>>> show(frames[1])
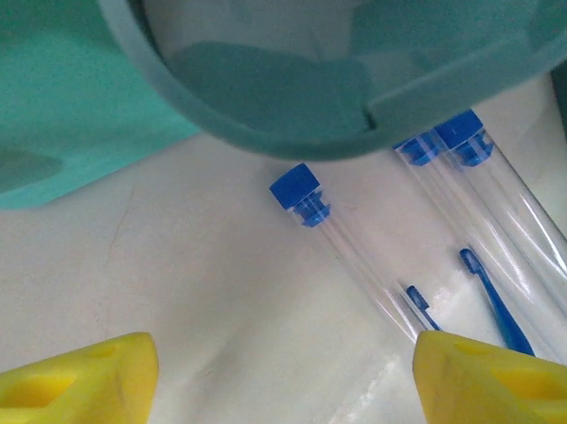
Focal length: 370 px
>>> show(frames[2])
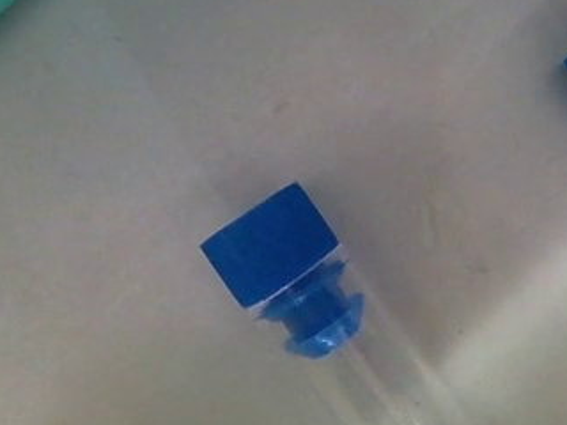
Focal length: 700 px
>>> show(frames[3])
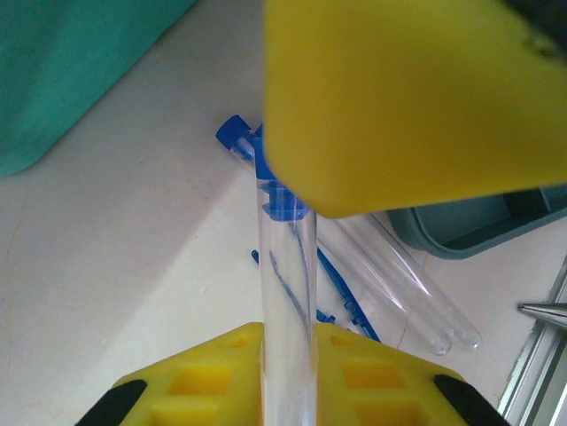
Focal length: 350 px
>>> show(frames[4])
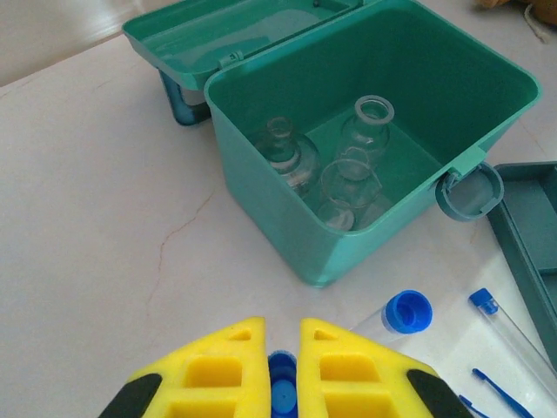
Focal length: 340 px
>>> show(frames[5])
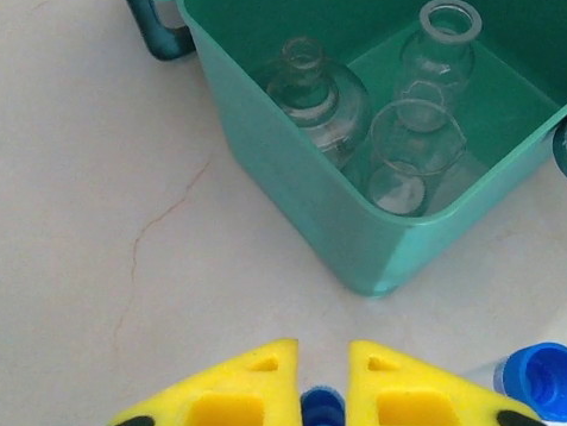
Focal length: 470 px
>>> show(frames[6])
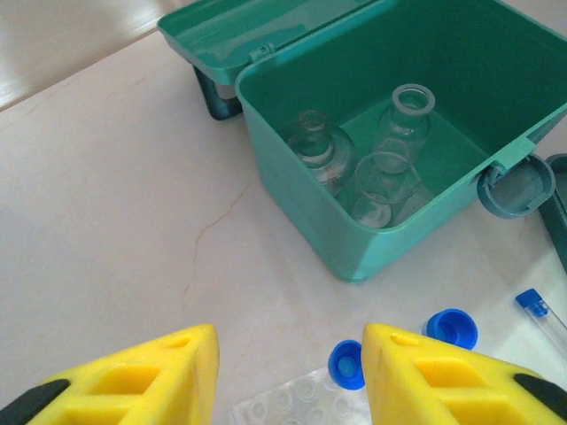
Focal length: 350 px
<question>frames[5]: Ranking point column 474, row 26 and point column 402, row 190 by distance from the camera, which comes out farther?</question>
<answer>point column 402, row 190</answer>
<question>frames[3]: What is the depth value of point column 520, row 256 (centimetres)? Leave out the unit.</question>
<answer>19.8</answer>
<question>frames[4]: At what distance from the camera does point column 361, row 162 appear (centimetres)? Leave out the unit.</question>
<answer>28.9</answer>
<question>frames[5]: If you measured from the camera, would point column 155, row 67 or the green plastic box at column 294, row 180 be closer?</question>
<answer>green plastic box at column 294, row 180</answer>
